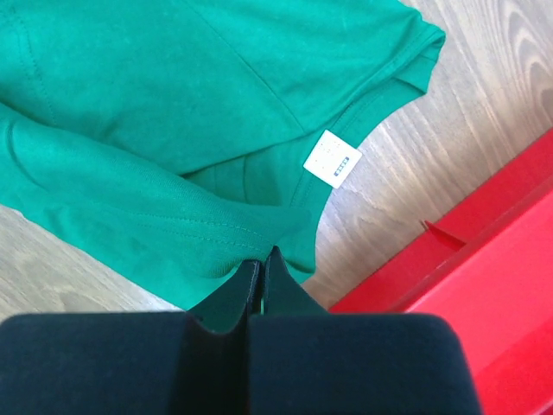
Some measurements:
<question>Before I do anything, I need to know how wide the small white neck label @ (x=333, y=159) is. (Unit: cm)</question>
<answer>3.1 centimeters</answer>
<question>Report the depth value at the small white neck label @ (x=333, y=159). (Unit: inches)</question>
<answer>9.5 inches</answer>
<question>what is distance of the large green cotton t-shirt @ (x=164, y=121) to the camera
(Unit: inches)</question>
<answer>8.7 inches</answer>
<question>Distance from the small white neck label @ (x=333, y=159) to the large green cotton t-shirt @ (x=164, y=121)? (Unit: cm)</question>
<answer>11.7 centimeters</answer>
